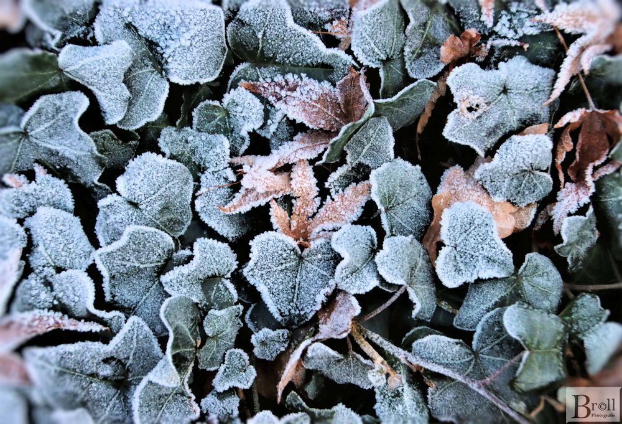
The physical length of the frosted ivy leaf located at [136, 273] comes to roughly 48 mm.
The photo places the frosted ivy leaf located at [136, 273] at a depth of 328 mm.
